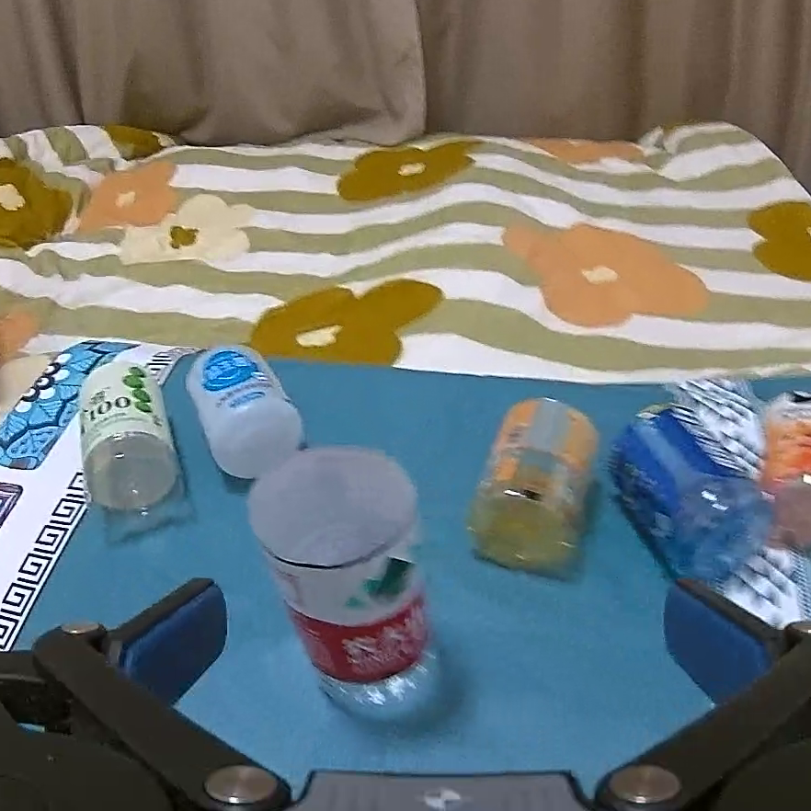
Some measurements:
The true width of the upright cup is 5 centimeters.
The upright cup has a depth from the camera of 23 centimeters.
